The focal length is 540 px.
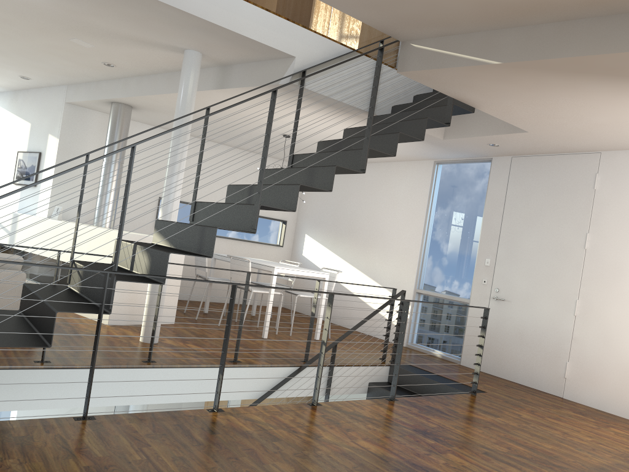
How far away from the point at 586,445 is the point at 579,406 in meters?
1.22

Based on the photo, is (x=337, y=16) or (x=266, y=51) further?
(x=337, y=16)

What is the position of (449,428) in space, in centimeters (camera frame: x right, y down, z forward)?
(83, 109, 334)

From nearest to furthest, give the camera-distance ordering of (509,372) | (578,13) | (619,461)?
(578,13) < (619,461) < (509,372)

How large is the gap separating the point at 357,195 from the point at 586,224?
3150 mm

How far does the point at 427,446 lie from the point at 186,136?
2994 mm

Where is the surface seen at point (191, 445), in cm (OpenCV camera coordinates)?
(-55, 88, 246)

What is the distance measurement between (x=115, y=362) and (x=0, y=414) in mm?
1111

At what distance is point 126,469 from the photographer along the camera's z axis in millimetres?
2126

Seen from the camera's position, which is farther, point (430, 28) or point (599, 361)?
point (599, 361)

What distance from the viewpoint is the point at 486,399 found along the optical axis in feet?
14.1

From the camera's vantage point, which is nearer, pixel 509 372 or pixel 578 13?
pixel 578 13

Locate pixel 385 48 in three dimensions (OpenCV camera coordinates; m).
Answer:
(0.63, -1.79, 4.84)

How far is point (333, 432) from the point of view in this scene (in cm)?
294

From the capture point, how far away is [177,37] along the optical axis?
417 centimetres

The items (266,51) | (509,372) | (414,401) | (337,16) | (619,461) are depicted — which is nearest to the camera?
(619,461)

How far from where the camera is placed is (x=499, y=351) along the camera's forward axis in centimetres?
535

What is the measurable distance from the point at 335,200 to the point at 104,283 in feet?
17.6

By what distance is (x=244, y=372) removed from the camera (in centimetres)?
420

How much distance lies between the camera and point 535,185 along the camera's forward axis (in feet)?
17.2

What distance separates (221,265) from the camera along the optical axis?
25.3 ft

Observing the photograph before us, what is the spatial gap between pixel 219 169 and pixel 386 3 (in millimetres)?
4797

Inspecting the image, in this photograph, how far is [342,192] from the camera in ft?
24.9
